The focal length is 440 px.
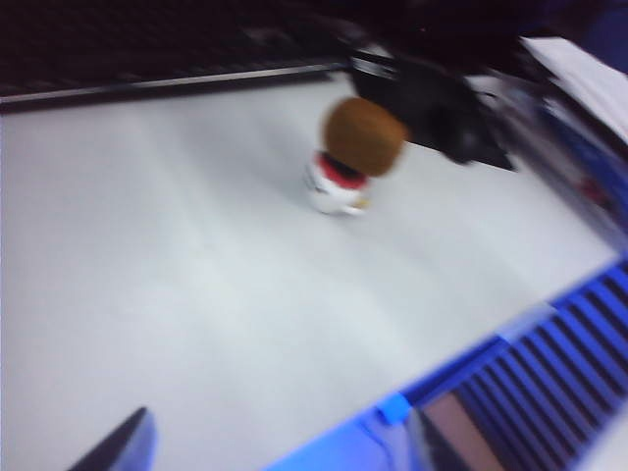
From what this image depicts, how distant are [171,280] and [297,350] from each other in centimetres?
9.8

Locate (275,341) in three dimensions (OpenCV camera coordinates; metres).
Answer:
(-0.032, 0.071, 0.301)

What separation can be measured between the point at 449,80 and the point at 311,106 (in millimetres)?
368

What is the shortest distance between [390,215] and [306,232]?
108 mm

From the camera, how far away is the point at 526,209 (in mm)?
588

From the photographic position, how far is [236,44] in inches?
18.52

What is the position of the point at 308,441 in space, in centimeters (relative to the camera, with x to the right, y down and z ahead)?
(-0.8, 12.2, 26.7)

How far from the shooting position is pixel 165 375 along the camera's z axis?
25.7 cm

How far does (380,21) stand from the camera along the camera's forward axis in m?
0.80

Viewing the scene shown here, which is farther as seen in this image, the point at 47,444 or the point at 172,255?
the point at 172,255

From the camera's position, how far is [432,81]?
747 millimetres

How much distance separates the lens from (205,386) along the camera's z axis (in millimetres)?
263

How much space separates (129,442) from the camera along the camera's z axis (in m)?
0.08

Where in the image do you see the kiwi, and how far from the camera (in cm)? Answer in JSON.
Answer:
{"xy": [364, 134], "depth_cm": 34.6}

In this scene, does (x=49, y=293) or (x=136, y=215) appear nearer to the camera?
(x=49, y=293)

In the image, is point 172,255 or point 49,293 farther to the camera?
point 172,255

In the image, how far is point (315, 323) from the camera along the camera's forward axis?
1.067 feet

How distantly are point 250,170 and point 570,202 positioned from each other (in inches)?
19.70
